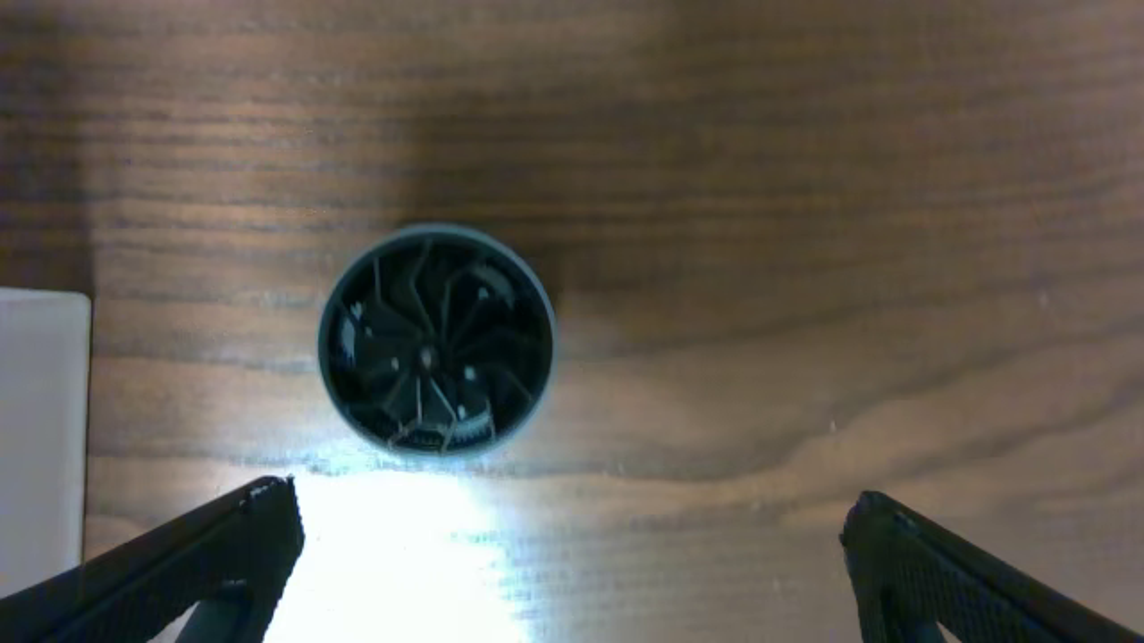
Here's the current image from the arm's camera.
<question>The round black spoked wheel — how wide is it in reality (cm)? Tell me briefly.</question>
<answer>Roughly 4.9 cm.</answer>
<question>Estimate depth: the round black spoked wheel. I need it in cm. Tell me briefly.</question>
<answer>About 12.3 cm.</answer>
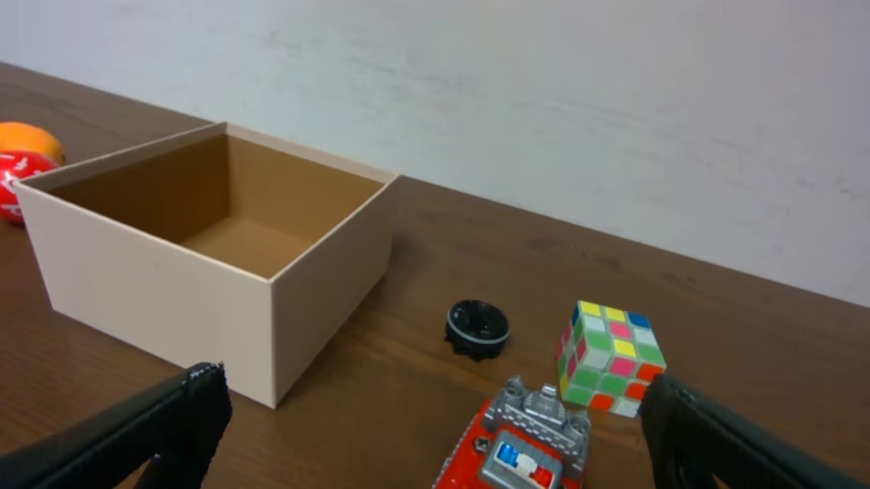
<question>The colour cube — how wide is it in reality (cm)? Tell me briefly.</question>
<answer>Roughly 7.5 cm.</answer>
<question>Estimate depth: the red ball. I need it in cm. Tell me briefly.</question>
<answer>About 36.7 cm.</answer>
